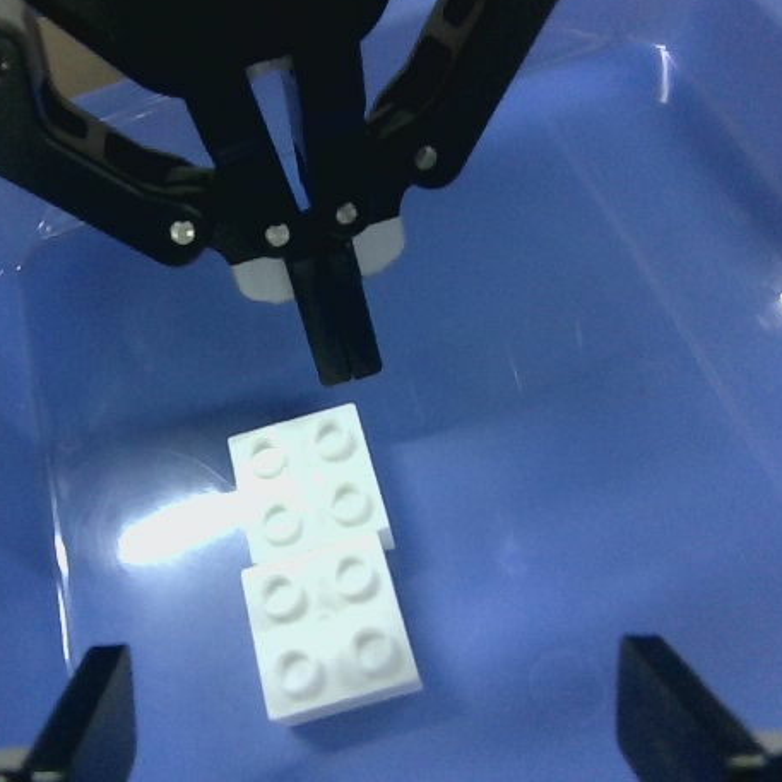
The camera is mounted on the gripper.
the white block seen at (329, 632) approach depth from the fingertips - 0.3 in
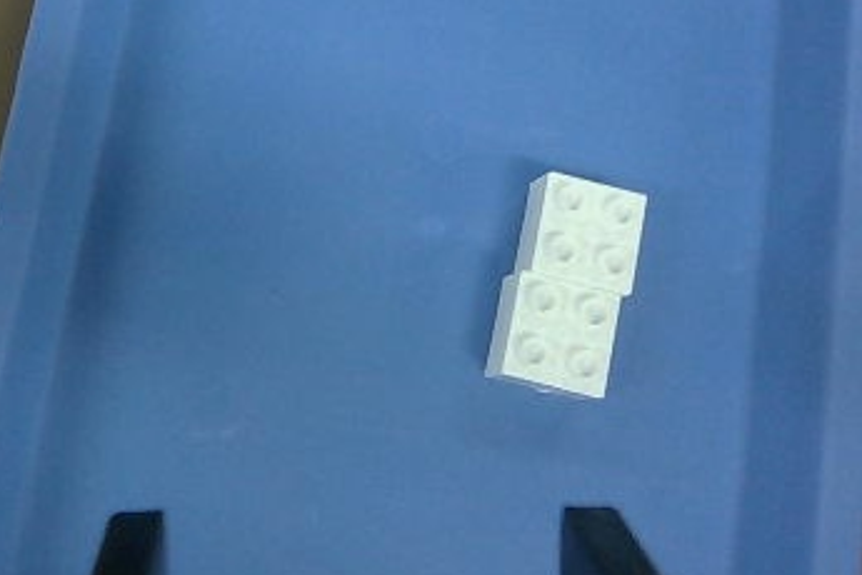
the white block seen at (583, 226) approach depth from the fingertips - 8.8 in
